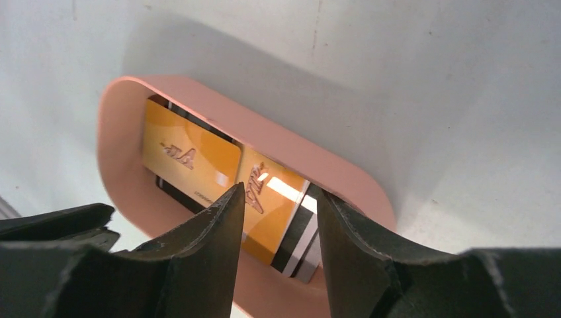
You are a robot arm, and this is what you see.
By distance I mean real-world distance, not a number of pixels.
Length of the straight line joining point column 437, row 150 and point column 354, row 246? 8.4 cm
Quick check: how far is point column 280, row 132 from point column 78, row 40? About 20.5 cm.
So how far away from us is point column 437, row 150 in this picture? The depth is 13.4 cm.
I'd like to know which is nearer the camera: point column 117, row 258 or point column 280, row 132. Point column 117, row 258 is the nearer one.
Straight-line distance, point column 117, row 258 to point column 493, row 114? It's about 14.2 cm.
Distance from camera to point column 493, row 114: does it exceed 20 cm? nope
